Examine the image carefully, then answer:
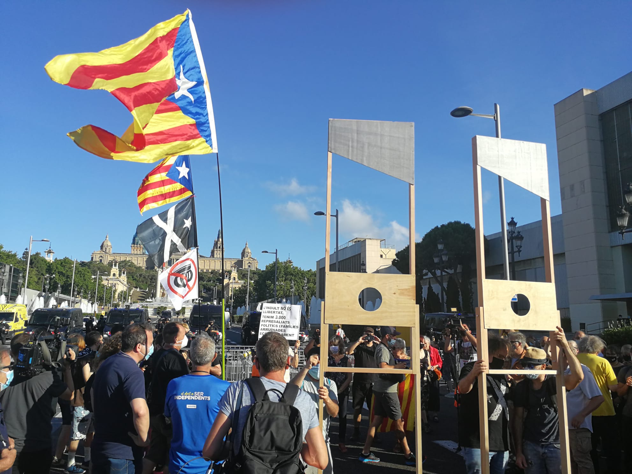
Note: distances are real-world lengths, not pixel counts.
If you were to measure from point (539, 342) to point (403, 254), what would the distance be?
4188 cm

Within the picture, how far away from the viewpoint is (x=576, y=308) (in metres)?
28.5

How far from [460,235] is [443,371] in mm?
34540

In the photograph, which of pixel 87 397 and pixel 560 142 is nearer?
pixel 87 397

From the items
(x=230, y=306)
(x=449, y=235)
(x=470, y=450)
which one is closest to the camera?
(x=470, y=450)

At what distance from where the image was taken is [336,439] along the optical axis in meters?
8.41

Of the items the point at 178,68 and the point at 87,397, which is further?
the point at 178,68

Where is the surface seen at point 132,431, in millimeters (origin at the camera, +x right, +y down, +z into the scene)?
(-1482, 1572, 3820)

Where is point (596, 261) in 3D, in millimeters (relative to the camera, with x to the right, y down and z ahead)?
(16266, 1430, 27375)

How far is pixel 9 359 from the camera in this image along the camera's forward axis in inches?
168

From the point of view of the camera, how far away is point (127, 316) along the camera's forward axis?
26297 millimetres

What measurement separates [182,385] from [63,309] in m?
26.6

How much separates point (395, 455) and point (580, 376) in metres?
3.82

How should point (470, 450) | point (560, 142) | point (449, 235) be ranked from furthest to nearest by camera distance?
1. point (449, 235)
2. point (560, 142)
3. point (470, 450)

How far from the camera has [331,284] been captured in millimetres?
4527

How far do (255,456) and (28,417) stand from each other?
2.75 metres

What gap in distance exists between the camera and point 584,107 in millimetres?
27938

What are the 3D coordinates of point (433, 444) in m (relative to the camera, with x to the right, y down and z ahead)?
(1.98, 3.51, 7.98)

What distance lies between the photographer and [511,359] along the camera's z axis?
18.8 ft

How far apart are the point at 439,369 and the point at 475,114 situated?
23.1 feet

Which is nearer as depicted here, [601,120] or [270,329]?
[270,329]

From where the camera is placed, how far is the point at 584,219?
28.2 metres

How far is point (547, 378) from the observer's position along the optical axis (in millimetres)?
4789
